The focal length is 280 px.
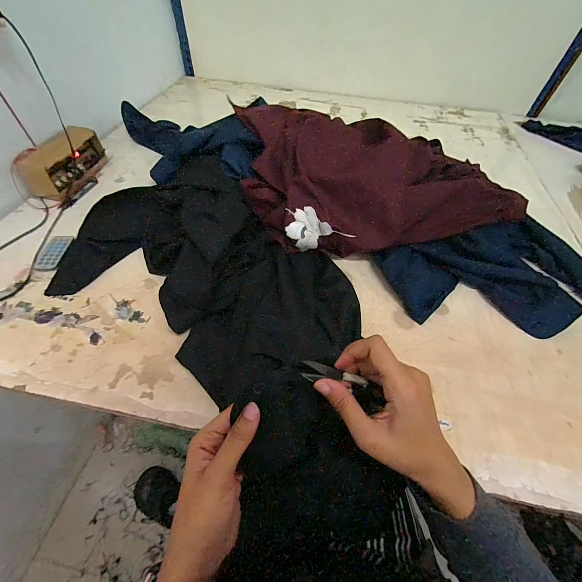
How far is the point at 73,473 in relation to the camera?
90.5cm

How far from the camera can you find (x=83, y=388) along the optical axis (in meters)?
0.39

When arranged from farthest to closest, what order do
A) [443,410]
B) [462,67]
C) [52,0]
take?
[462,67] > [52,0] > [443,410]

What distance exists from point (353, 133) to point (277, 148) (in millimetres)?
148

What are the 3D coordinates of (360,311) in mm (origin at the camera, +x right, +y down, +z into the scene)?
(116, 35, 479)

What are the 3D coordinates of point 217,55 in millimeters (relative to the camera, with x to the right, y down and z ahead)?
(-262, -843, 1011)

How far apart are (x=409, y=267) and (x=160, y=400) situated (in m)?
0.47

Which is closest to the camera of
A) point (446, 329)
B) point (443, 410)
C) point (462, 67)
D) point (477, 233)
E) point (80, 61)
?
point (443, 410)

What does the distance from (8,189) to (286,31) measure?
96.0 centimetres

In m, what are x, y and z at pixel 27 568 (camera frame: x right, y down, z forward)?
(-0.736, 0.774, 0.784)

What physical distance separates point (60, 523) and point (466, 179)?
1440 mm

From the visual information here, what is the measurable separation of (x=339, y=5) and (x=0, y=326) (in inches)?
50.25

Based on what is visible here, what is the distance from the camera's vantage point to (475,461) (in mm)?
366

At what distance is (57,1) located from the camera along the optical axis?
63.3 cm

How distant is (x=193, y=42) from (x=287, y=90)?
1.179 ft

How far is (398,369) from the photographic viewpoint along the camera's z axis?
230mm

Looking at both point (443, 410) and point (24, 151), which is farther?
point (24, 151)

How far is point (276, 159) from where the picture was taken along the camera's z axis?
0.55 m

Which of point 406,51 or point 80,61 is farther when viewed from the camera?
point 406,51

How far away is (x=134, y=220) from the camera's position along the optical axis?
55.8 cm

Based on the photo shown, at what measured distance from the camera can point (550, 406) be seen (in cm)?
41.5

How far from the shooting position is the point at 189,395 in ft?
1.29

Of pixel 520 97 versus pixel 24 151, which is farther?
pixel 520 97
